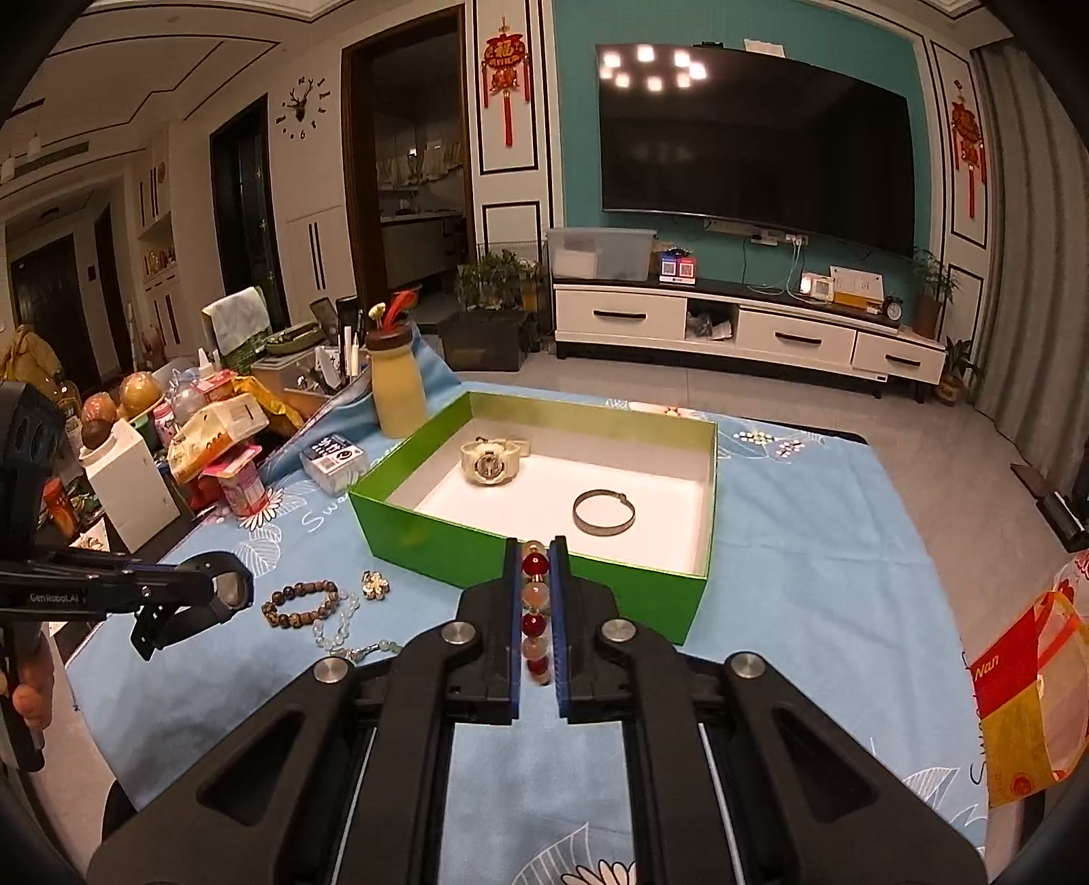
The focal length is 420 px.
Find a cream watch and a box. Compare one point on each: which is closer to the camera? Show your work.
Cream watch: pixel (489, 462), depth ≈ 42.4 cm
Box: pixel (429, 521), depth ≈ 28.5 cm
Depths: 28.5 < 42.4
Answer: box
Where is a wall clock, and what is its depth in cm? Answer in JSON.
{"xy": [307, 118], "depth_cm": 188.3}
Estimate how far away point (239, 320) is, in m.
0.570
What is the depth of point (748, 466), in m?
0.439
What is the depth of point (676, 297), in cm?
166.7
